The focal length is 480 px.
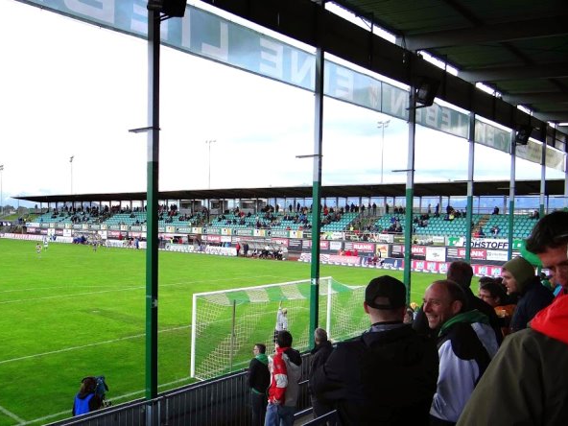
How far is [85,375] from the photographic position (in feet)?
34.9

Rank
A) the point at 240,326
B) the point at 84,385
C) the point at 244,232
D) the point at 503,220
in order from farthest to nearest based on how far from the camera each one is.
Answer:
the point at 244,232 → the point at 503,220 → the point at 240,326 → the point at 84,385

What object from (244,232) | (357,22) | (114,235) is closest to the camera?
(357,22)

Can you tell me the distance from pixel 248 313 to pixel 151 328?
11.4 m

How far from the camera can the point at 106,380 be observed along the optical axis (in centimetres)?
1026

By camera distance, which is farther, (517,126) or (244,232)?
(244,232)

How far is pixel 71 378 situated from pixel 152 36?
7.88 metres

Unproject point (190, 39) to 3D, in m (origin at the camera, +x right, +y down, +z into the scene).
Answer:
(-1.35, -2.49, 6.97)

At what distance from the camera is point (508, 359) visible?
1097 millimetres

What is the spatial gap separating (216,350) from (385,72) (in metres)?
7.75

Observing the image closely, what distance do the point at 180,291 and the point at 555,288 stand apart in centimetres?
1879

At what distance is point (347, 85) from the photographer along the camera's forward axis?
10.0 m

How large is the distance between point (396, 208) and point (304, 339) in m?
33.7

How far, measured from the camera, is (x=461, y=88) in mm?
13283

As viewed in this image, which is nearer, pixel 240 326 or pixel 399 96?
pixel 399 96

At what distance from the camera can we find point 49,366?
1125 cm

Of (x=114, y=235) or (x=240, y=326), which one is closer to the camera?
(x=240, y=326)

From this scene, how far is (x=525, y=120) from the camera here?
56.7ft

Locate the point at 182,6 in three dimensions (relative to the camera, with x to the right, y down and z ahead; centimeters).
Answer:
(-117, -239, 560)

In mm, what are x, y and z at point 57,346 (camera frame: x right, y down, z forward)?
(-6071, 3582, 12949)

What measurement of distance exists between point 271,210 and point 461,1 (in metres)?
46.3

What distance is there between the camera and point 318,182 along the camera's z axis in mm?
8814

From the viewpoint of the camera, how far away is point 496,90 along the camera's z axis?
15.3 meters
